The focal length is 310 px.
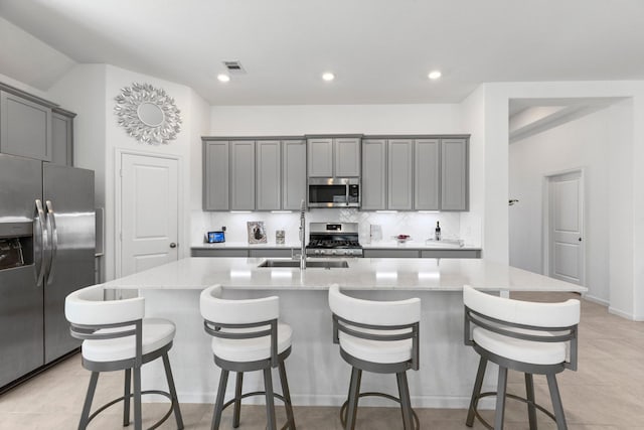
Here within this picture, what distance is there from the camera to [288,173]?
15.0 ft

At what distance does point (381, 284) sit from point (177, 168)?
3.30 m

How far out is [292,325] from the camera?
2.15 meters

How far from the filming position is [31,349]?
98.7 inches

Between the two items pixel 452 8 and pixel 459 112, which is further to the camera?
pixel 459 112

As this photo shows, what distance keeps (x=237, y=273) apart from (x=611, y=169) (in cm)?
502

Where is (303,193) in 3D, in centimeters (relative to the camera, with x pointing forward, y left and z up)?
(456, 27, 31)

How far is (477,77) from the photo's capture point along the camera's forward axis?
3.81 m

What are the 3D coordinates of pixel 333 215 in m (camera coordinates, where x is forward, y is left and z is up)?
(4.80, -0.18, 0.00)

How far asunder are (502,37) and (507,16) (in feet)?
1.10

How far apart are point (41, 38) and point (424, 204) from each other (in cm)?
467

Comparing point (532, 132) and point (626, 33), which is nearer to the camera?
point (626, 33)

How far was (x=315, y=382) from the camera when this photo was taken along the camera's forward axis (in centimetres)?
218

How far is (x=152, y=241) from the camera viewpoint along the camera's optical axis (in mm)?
3838

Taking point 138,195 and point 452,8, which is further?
point 138,195

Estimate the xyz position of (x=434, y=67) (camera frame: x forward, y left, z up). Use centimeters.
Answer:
(360, -128, 168)

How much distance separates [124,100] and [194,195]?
1.37m

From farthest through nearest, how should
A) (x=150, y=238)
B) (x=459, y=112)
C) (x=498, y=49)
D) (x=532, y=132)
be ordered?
(x=532, y=132) → (x=459, y=112) → (x=150, y=238) → (x=498, y=49)

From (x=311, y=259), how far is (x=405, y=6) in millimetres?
2236

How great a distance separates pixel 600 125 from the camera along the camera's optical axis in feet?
15.3

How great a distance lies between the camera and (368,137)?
448cm

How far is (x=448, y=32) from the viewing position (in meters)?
2.90

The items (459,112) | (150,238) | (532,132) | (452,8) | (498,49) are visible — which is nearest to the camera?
(452,8)
